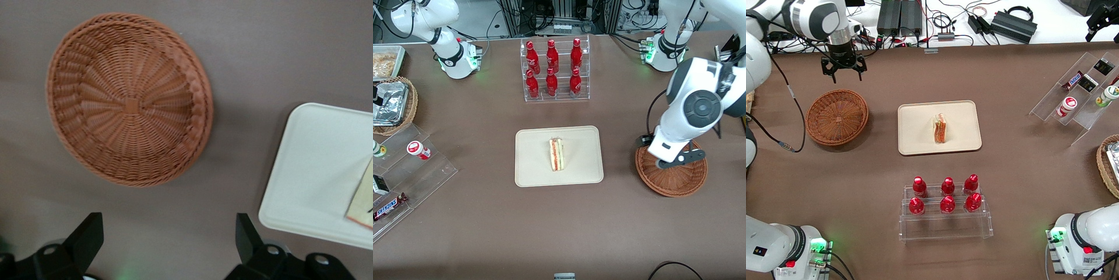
Along the gripper's pointing direction, how far is the fingertip plane from the sandwich near (362, 204) in centimetres? -> 25.5
Is the tray near (315, 169) still farther away than 50 centimetres along the line the tool tip is pointing? Yes or no? -> no
Could you work out how far sideways the hand must move to line up with the sandwich near (362, 204) in centimetres? Positive means right. -> 35.2
